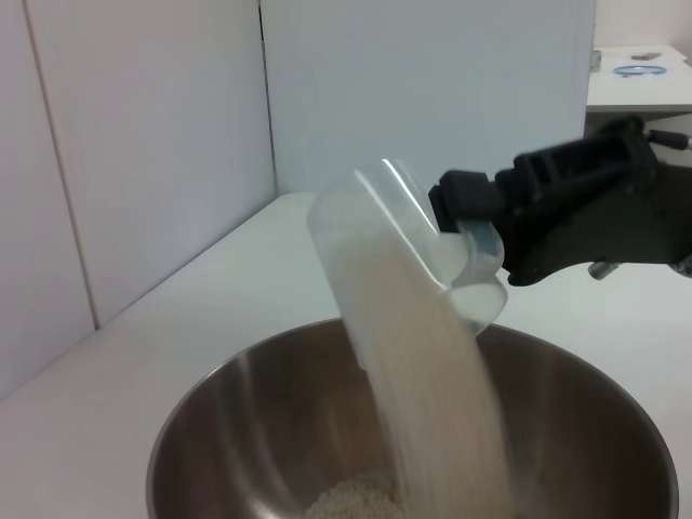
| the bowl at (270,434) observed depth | 373 millimetres |
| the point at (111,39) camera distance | 563 millimetres |
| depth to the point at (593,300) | 584 millimetres |
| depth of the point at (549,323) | 549 millimetres |
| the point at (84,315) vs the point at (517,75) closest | the point at (84,315) |
